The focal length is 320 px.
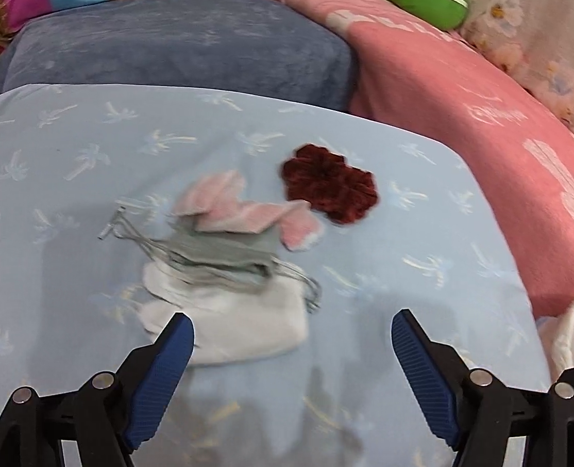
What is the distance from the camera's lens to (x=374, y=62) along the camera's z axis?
562mm

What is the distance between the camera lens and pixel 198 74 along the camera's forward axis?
1.520 ft

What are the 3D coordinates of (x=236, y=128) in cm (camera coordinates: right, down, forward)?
(-5.3, -10.9, 31.6)

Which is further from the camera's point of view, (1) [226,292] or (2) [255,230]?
(2) [255,230]

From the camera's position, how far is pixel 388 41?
542mm

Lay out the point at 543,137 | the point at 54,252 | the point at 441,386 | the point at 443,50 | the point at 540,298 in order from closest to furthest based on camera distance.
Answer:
the point at 441,386 → the point at 54,252 → the point at 540,298 → the point at 543,137 → the point at 443,50

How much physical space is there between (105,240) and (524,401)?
256 mm

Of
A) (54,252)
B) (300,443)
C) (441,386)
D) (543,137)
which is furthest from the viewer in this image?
(543,137)

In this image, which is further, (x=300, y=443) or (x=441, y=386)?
(x=300, y=443)

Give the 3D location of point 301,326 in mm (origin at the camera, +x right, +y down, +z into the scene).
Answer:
(9, 58, 193)

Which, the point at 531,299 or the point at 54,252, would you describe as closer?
the point at 54,252

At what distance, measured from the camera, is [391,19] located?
2.176ft

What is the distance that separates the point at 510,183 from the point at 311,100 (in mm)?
443

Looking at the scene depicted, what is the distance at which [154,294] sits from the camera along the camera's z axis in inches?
7.81

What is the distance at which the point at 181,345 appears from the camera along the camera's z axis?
10.0cm

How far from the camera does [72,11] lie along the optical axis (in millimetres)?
466

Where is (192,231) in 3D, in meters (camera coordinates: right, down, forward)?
(-0.067, -0.001, 0.217)

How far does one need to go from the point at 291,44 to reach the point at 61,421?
0.651 metres

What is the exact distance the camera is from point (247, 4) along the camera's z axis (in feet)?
2.160

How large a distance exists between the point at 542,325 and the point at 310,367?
364mm

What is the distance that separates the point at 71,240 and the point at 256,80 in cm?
46.0

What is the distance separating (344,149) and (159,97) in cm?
22.4

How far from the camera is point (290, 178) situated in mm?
272
